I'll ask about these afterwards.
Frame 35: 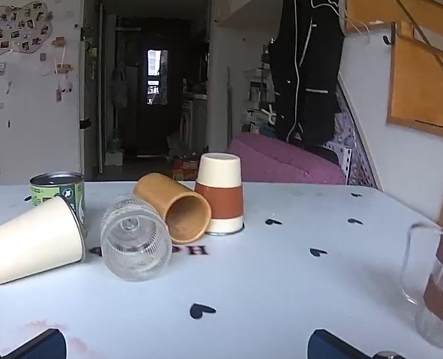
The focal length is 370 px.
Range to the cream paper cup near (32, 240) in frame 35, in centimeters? 33.6 cm
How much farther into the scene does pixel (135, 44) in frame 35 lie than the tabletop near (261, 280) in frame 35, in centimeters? 402.3 cm
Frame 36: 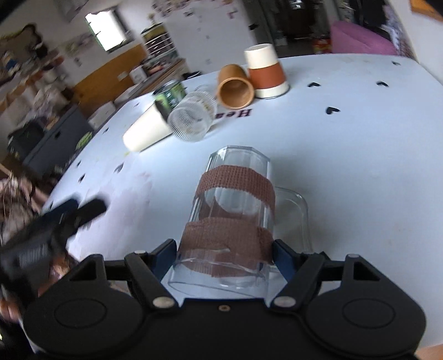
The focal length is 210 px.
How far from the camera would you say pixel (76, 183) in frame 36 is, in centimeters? 49.1 cm
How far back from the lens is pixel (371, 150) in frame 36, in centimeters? 21.5 cm
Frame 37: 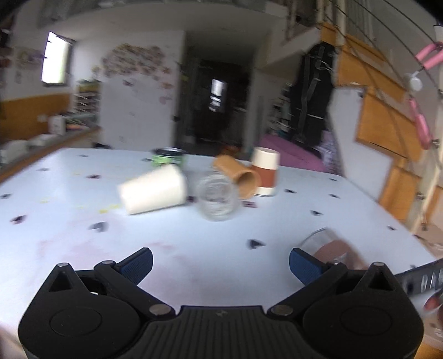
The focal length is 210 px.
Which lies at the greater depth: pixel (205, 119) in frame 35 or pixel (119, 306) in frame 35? pixel (205, 119) in frame 35
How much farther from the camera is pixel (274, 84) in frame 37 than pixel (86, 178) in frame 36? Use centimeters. 181.1 cm
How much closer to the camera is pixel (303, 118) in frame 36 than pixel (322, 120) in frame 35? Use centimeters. 82.3 cm
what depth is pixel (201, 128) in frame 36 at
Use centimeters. 35.4 cm
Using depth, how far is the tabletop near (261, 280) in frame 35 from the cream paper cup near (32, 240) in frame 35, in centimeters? 24.9 cm
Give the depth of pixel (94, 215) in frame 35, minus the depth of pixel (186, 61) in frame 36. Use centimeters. -207.5 cm
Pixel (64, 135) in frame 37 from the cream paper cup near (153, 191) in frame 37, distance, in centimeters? 241.7 cm
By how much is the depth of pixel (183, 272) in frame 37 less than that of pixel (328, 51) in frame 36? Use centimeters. 166.7 cm
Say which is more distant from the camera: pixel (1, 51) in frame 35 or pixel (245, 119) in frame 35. pixel (1, 51) in frame 35
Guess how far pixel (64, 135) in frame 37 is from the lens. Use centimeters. 183.1 cm
